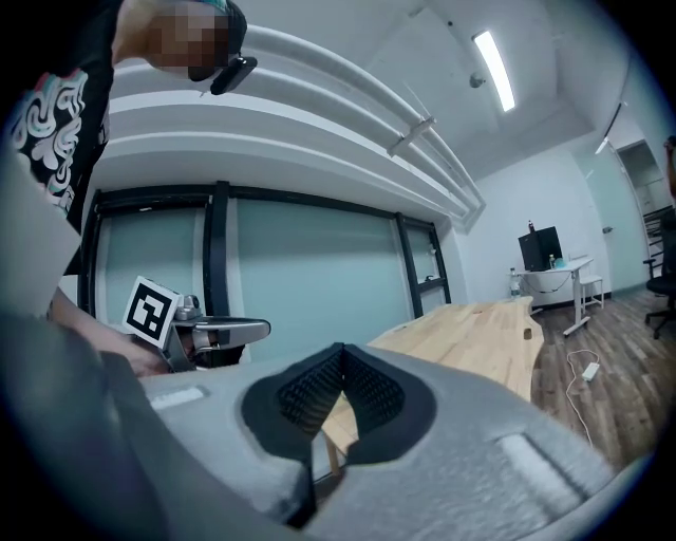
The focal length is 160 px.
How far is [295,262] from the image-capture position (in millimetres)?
1087

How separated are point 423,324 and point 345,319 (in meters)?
0.565

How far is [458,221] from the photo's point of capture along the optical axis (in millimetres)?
2489

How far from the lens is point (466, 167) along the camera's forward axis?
2.418 m

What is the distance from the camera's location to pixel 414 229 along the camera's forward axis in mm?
2032

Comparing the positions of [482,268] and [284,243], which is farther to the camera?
[482,268]

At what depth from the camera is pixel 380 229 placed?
1.633 meters

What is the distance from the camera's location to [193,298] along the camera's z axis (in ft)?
0.625

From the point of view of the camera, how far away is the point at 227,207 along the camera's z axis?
2.930ft

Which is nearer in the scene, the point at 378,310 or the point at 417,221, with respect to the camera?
the point at 378,310

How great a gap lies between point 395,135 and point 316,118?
1.829 ft

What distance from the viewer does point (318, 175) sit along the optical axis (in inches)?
38.12

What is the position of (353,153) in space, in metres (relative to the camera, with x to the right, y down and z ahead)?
(0.097, -0.849, 1.068)

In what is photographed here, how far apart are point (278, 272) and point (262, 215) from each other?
1.354 ft

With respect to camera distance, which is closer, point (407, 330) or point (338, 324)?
point (407, 330)

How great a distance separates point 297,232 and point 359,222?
24.92 inches

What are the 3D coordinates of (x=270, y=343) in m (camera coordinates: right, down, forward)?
(-0.433, 0.486, 0.898)

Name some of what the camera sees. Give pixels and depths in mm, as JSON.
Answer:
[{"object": "table", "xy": [475, 337], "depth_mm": 537}]
